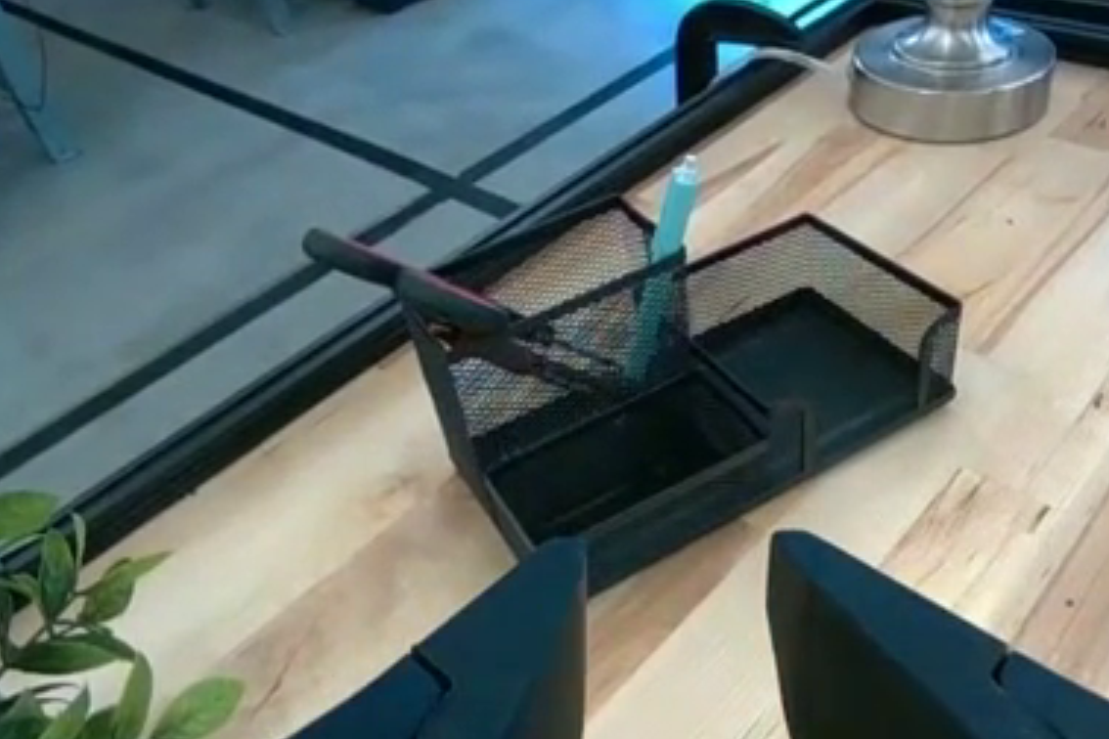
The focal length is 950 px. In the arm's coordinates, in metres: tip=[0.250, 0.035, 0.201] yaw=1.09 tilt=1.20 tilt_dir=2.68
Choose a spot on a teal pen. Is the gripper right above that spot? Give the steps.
Teal pen: pixel (685, 183)
Where the gripper would land: below the image
Gap right in the image: about 0.017 m
Gap up in the image: about 0.242 m
Image right, in the arm's axes = (cos(yaw), sin(yaw)) = (cos(1.09), sin(1.09)) = (0.462, 0.887)
Image up, in the arm's axes = (-sin(yaw), cos(yaw)) = (-0.887, 0.462)
Move = gap right * image right + gap up * image up = 0.017 * (0.462, 0.887) + 0.242 * (-0.887, 0.462) = (-0.207, 0.127) m
New position = tip + move = (0.250, 0.035) + (-0.207, 0.127) = (0.043, 0.162) m
Distance to move = sqrt((-0.207)^2 + 0.127^2) = 0.243 m
Lined up (within 0.02 m)? 0.243 >= 0.02, so no
